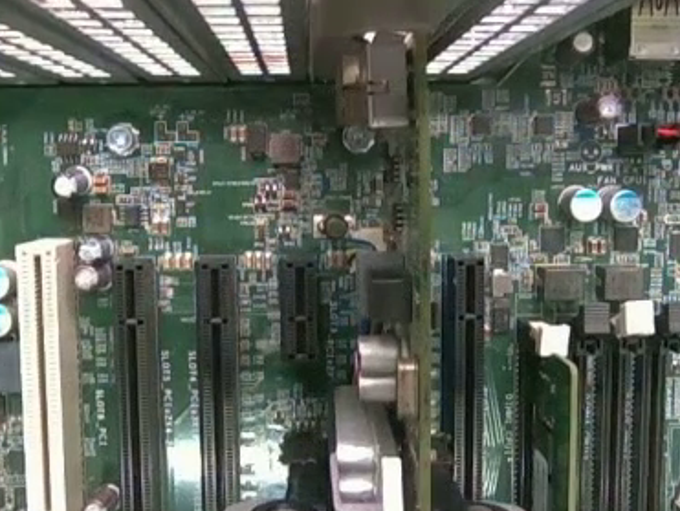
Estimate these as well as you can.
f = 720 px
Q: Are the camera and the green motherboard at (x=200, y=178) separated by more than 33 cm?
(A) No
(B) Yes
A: A
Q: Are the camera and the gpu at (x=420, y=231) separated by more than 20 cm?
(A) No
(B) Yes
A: A
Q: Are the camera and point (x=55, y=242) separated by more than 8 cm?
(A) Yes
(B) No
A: A
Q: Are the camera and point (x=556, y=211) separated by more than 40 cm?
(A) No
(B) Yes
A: A
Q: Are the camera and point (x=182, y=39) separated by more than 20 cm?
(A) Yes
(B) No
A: B
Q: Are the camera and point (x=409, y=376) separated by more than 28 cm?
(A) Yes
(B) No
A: B
